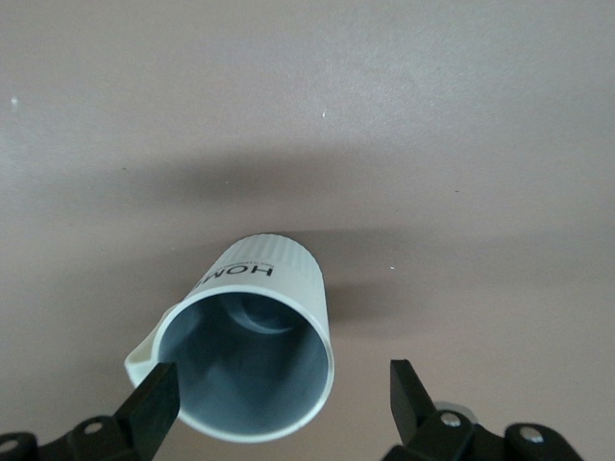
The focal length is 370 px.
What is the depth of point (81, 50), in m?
0.22
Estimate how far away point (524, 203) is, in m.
0.24
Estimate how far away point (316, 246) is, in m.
0.25
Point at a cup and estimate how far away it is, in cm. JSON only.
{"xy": [246, 341], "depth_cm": 25.0}
